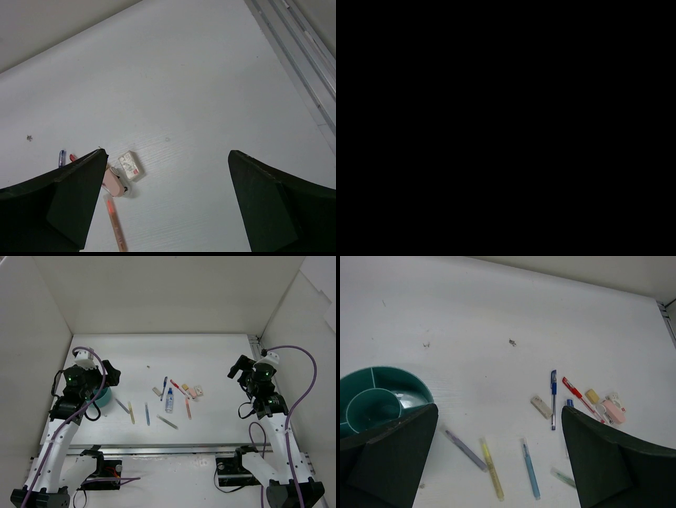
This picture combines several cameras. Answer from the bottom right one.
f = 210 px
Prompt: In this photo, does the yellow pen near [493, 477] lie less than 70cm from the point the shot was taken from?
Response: yes

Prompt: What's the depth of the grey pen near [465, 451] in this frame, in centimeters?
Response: 38.4cm

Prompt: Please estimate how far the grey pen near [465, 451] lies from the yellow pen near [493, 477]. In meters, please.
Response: 0.072m

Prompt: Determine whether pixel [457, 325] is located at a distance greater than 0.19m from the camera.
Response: yes

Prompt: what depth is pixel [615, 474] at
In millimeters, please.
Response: 76mm

